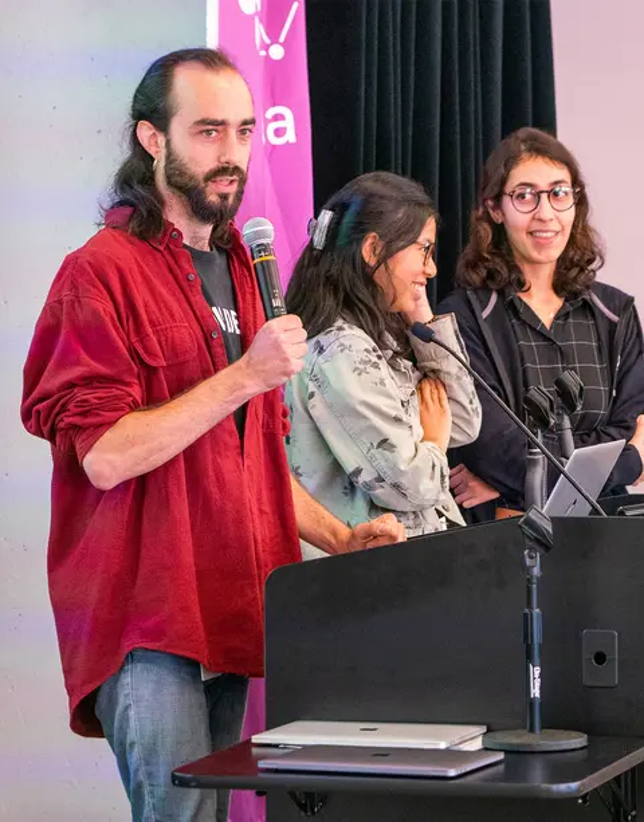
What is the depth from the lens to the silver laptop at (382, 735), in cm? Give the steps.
Edge pixels: (258, 733), (482, 736)
Actual size parallel to the image plane: about 32.5 cm
Size in pixels = sqrt((482 - 258)^2 + (736 - 733)^2) = 224 px
Focal length: about 2600 px
Distance = focal length * actual size / size in pixels = 2600 * 32.5 / 224 = 377.2 cm
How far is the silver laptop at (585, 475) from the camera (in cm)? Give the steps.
Edge pixels: (544, 512), (625, 441)
Actual size parallel to the image plane: about 19.3 cm
Size in pixels = sqrt((625 - 544)^2 + (512 - 441)^2) = 108 px
Distance = focal length * actual size / size in pixels = 2600 * 19.3 / 108 = 464.6 cm
